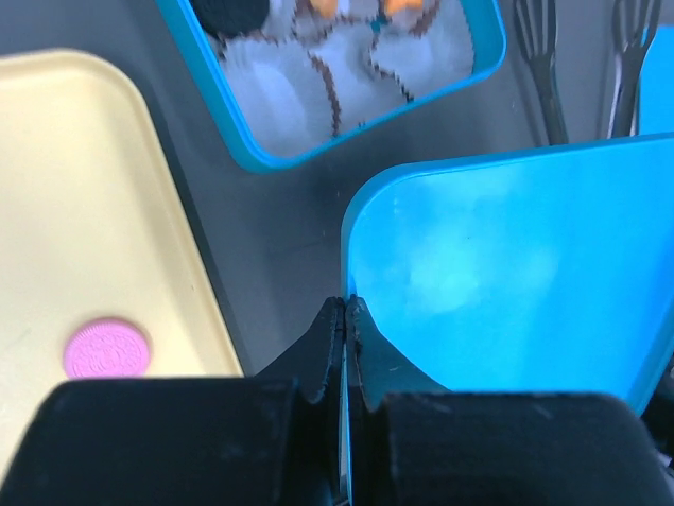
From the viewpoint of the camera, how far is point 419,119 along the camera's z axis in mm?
312

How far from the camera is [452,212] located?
0.146 metres

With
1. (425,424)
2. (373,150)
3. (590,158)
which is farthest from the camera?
(373,150)

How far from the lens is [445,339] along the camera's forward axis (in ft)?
0.564

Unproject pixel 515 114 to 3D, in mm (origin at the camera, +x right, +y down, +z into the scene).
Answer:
(151, -118, 347)

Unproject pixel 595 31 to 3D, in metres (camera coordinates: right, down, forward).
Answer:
(0.237, -0.203, 0.372)

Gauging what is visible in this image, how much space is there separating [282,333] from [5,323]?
15.8 centimetres

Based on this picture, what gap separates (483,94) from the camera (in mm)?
333

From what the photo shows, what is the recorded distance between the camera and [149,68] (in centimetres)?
24.1

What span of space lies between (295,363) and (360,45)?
0.238 metres

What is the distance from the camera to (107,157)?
0.236 metres

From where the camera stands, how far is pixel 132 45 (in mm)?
236

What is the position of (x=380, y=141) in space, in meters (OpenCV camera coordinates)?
(0.032, -0.081, 0.302)

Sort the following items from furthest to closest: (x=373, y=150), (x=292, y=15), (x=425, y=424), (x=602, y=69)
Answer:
1. (x=602, y=69)
2. (x=373, y=150)
3. (x=292, y=15)
4. (x=425, y=424)

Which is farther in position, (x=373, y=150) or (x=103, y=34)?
(x=373, y=150)

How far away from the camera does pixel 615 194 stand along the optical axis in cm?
16.5

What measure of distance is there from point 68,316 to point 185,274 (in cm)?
6.7

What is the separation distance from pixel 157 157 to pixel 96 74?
5.3 centimetres

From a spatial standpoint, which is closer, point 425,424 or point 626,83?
point 425,424

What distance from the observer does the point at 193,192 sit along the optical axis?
0.846 ft

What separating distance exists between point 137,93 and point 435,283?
7.61 inches

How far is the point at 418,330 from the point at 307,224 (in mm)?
143
